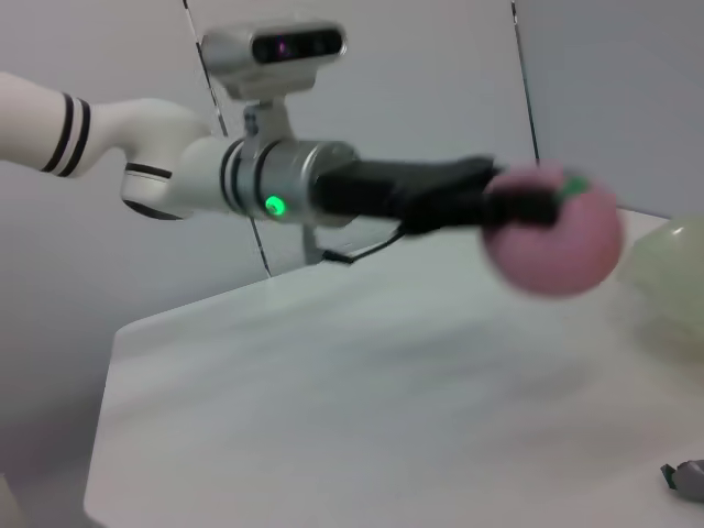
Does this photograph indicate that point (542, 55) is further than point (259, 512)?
Yes

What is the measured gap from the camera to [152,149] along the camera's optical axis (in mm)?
503

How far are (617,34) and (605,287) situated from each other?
27.6 centimetres

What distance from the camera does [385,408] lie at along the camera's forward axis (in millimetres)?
477

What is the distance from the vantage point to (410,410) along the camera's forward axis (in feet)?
1.529

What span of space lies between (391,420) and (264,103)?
231 millimetres

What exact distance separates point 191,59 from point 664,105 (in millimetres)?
504

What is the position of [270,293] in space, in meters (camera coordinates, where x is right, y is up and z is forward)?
(-0.107, -0.033, 0.794)

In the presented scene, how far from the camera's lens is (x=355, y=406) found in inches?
19.25

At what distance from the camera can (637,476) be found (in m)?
0.352

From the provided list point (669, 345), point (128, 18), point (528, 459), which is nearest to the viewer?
point (528, 459)

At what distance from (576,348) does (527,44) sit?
1.597ft

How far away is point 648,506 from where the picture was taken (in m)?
0.329

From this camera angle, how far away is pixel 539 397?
0.444 metres

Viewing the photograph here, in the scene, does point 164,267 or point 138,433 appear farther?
point 164,267

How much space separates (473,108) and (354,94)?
0.529 feet

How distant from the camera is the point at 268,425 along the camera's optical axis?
495mm

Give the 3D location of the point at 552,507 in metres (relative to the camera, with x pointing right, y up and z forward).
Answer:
(0.099, -0.124, 0.344)

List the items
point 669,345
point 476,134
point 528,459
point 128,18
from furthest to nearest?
1. point 476,134
2. point 128,18
3. point 669,345
4. point 528,459

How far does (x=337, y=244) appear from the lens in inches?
34.48

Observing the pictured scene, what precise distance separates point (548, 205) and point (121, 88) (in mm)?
567

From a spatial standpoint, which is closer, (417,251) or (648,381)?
(648,381)

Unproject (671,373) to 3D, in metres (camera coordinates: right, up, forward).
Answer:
(0.202, -0.070, 0.435)
